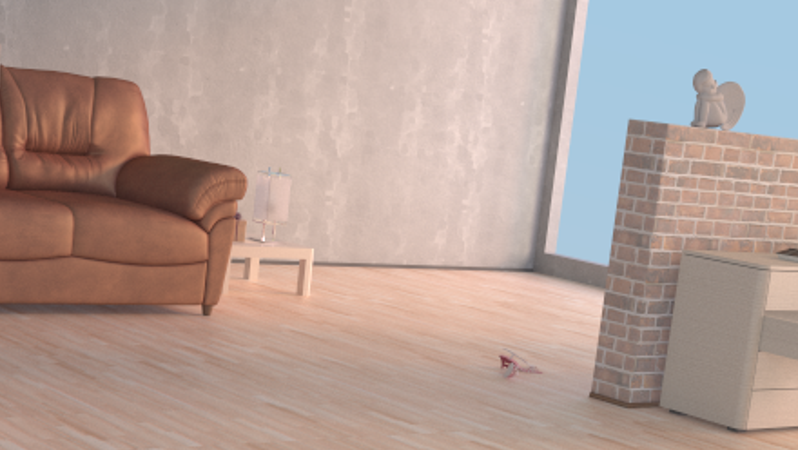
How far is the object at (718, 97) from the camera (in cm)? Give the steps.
Edge pixels: (709, 69), (709, 128)
Real size ≈ 22.2 cm
Apparent size = 128 - 69 = 59 px
Focal length ≈ 1610 px
Distance = focal length × real size / apparent size = 1610 × 22.2 / 59 = 605.8 cm
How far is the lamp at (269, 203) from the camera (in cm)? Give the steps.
Edge pixels: (270, 170), (265, 229)
Real size ≈ 30.1 cm
Apparent size = √((270 - 265)² + (229 - 170)²) = 59 px
Distance = focal length × real size / apparent size = 1610 × 30.1 / 59 = 821.4 cm
